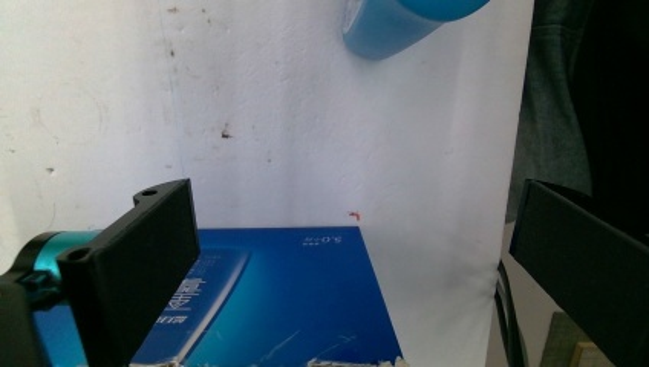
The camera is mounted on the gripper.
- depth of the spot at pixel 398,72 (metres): 0.278
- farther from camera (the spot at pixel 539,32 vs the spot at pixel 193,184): spot at pixel 539,32
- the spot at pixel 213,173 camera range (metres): 0.295
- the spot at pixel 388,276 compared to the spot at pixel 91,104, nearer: spot at pixel 91,104
